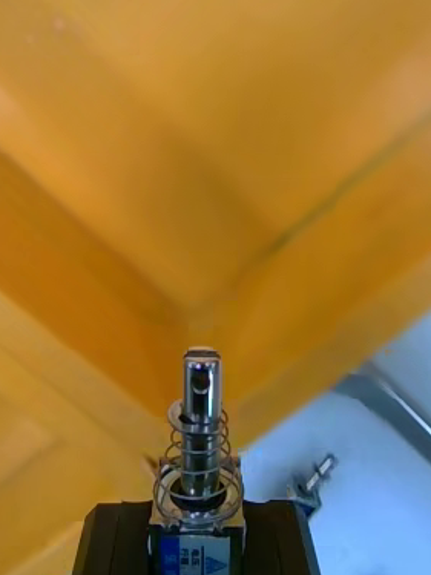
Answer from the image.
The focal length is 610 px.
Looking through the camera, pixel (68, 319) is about 0.193 m away.
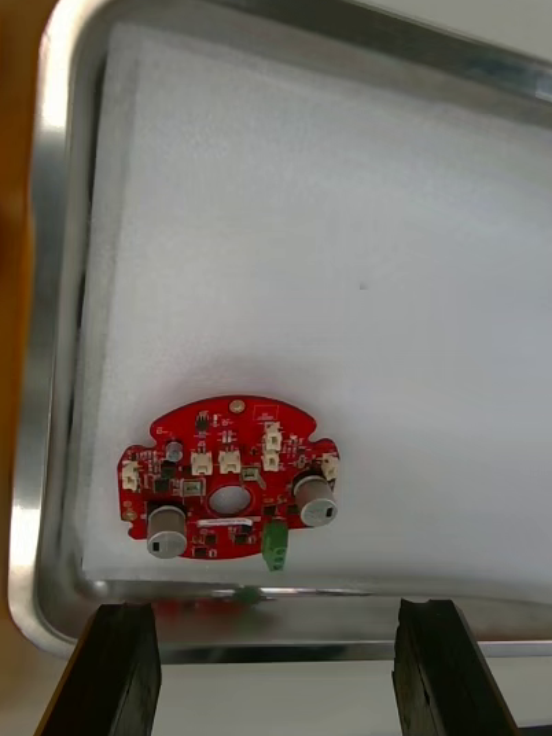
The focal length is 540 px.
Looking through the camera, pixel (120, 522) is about 0.233 m away.
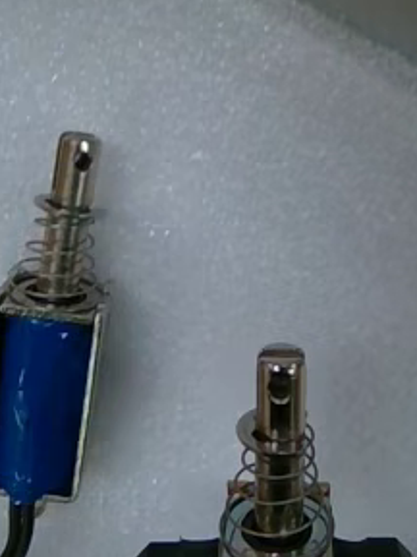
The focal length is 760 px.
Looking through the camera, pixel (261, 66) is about 0.106 m away.
